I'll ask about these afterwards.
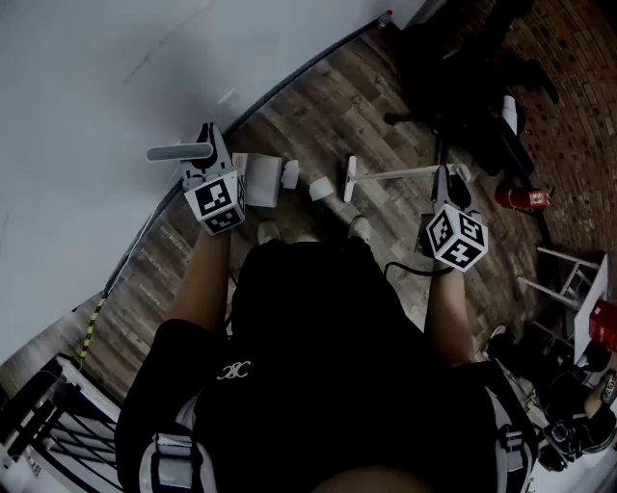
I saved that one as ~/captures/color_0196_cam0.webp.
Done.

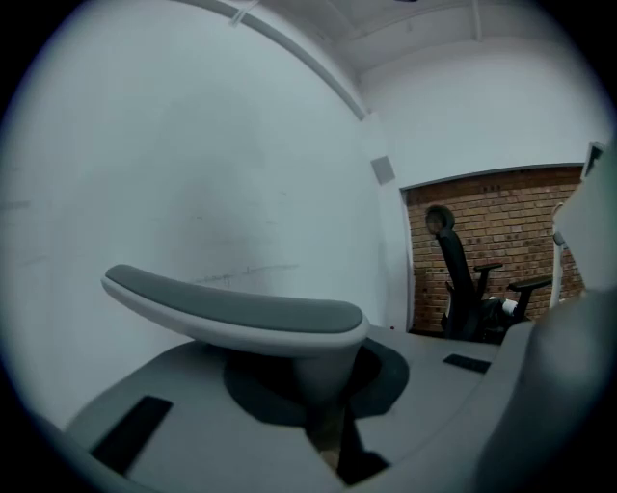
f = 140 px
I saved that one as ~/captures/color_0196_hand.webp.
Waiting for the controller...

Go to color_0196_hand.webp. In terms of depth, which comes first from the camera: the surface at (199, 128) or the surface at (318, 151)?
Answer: the surface at (199, 128)
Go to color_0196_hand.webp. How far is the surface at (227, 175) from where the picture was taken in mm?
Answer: 270 mm
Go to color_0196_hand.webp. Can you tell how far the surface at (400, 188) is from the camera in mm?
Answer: 1078 mm
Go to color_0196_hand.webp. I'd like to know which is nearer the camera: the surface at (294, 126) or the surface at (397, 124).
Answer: the surface at (294, 126)
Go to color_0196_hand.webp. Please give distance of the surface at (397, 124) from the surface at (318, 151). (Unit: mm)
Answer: 1199 mm
